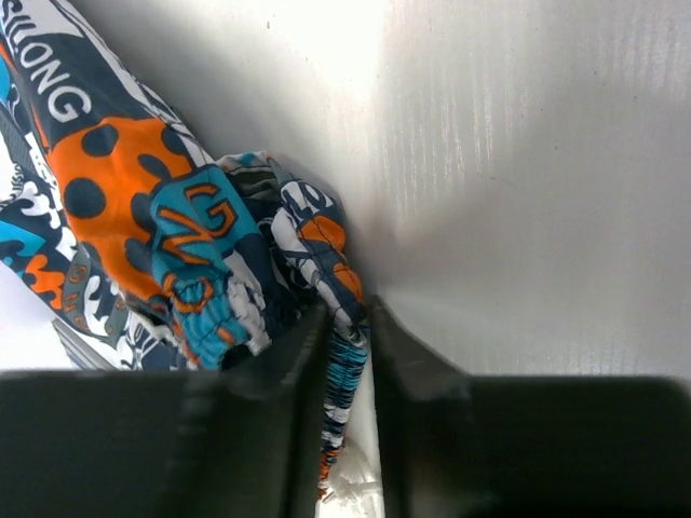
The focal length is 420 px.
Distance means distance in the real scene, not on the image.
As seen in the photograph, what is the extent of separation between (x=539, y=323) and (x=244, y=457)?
9.2 cm

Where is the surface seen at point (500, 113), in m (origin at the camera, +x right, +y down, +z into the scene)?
(0.034, -0.034, 0.097)

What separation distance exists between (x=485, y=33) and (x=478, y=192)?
3.6cm

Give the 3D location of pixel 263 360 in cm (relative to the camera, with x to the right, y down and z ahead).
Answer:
(-1.8, 2.1, 8.8)

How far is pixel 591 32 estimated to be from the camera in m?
0.079

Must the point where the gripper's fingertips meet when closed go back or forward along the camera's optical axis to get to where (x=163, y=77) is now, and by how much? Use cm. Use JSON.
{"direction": "forward", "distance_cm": 3.7}

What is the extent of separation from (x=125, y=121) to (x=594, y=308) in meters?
0.144

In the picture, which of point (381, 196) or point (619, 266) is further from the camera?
point (381, 196)

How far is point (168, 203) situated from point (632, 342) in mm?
127

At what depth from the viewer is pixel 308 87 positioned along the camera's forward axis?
0.133 meters

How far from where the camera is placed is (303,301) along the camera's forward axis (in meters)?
0.137

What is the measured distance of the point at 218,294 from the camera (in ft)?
0.391

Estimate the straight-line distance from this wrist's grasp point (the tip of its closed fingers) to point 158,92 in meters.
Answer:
0.138

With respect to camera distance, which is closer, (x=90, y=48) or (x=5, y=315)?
(x=90, y=48)

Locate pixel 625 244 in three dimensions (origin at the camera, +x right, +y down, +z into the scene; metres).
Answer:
(0.059, -0.004, 0.090)

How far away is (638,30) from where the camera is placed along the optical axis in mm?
75

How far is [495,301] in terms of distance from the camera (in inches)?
4.65

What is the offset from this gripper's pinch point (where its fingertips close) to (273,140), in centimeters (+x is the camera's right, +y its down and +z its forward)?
(-2.7, -6.1, 0.4)

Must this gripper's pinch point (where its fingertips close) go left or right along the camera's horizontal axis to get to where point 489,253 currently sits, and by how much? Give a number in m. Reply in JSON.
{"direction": "right", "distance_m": 0.038}

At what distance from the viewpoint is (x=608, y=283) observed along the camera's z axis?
96 millimetres

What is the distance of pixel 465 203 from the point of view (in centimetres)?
11.2

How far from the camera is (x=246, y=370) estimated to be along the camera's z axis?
8.1cm

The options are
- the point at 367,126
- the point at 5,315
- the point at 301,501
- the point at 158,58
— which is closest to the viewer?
the point at 301,501

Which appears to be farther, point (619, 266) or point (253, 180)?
point (253, 180)

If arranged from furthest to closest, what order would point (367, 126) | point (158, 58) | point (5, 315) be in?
point (5, 315), point (158, 58), point (367, 126)

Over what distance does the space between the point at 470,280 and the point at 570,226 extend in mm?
32

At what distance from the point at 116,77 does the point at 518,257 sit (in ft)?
0.468
